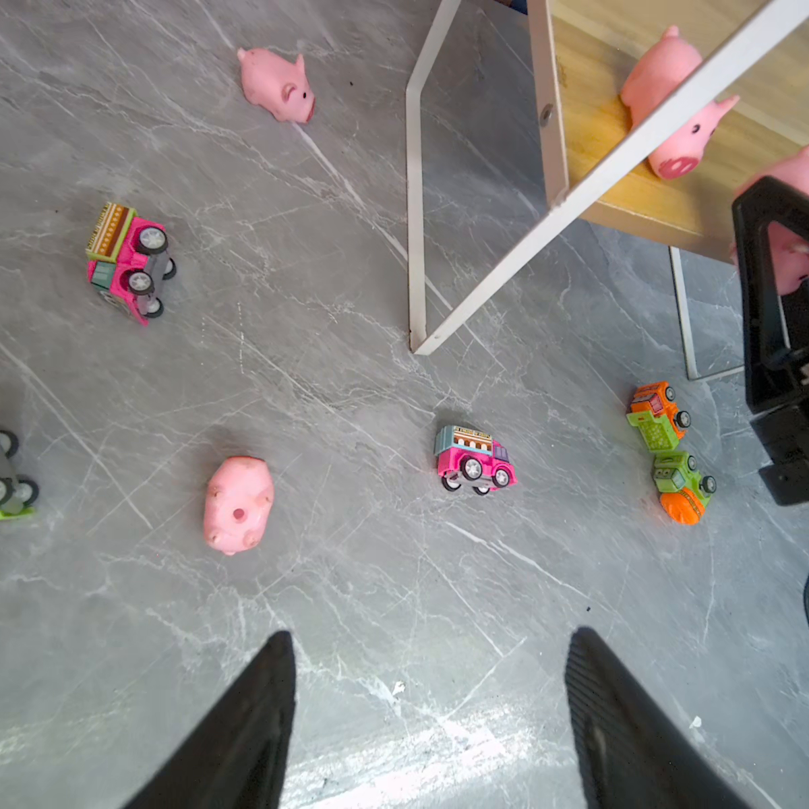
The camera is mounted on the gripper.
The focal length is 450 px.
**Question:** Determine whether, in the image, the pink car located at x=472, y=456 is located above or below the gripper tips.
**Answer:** above

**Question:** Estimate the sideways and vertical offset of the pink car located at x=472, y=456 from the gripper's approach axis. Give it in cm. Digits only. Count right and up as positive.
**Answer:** [2.5, -6.8]

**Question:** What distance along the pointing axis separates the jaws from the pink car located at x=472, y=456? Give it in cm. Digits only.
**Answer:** 17.2

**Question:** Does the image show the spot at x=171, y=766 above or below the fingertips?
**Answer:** below

